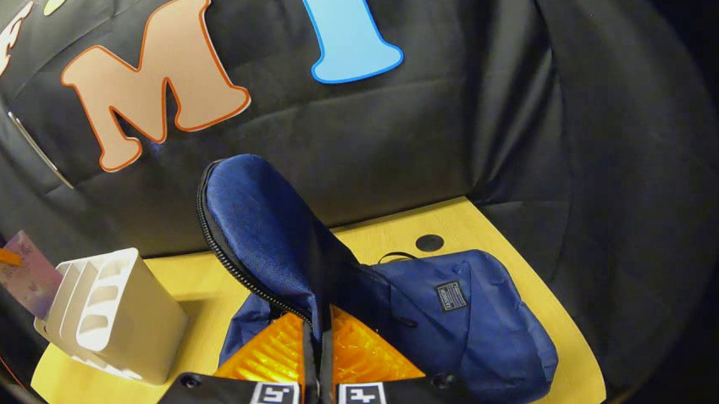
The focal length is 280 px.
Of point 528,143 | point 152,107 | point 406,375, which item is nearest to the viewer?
point 406,375

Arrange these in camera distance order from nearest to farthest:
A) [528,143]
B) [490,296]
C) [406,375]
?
[406,375] → [490,296] → [528,143]

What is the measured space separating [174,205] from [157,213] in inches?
2.59

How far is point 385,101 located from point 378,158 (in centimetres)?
12.2

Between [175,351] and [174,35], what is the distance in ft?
2.137

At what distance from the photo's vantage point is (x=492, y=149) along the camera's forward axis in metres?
0.505

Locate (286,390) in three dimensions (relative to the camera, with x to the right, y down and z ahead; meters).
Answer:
(-0.020, 0.068, 0.064)

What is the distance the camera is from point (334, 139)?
0.465 meters

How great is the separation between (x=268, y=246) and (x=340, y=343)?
0.061 m

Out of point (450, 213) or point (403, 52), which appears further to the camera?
point (450, 213)

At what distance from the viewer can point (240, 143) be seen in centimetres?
44.2

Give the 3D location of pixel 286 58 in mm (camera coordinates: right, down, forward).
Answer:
(-111, -265, 373)

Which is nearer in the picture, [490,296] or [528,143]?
[490,296]

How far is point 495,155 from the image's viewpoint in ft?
1.685

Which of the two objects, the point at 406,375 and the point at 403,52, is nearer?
the point at 406,375

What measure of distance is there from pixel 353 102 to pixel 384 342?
417mm

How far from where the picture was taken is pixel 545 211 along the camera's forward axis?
1.847 ft

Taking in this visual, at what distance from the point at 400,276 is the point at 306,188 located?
26.6cm

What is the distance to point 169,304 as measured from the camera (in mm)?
380

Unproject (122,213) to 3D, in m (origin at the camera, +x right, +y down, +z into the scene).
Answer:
(-0.584, 0.040, 0.483)

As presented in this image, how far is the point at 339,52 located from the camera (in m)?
0.380

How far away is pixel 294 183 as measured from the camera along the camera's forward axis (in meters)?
0.504

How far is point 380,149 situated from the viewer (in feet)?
1.601
